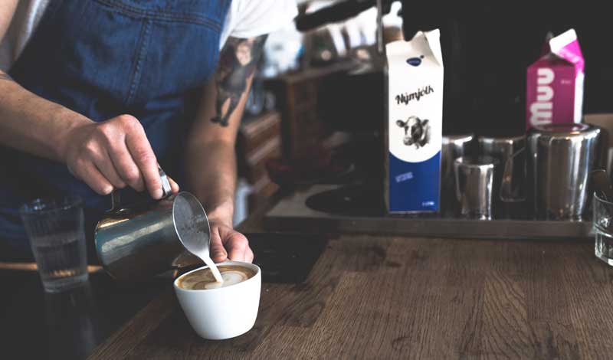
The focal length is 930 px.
### the pink carton at (556,83) how wide
[A] 2.4 centimeters
[B] 7.8 centimeters
[C] 4.4 centimeters
[D] 14.0 centimeters
B

### the drinking glass at (57,241) how wide
[A] 6.7 centimeters
[B] 3.6 centimeters
A

### the milk carton at (414,124) how wide
[A] 7.1 centimeters
[B] 11.6 centimeters
A

### the white coffee cup how wide
[A] 13.8 centimeters
[B] 4.6 centimeters
[C] 7.9 centimeters
C

### Work out how long the milk carton at (414,124) is.
[A] 23.2 centimeters
[B] 39.0 centimeters
A

### Camera distance of the milk carton at (414,124)?
[A] 190.0 centimeters
[B] 120.7 centimeters
B

### Which is at less depth: the pink carton at (556,83) or the white coffee cup?
[A] the white coffee cup
[B] the pink carton
A

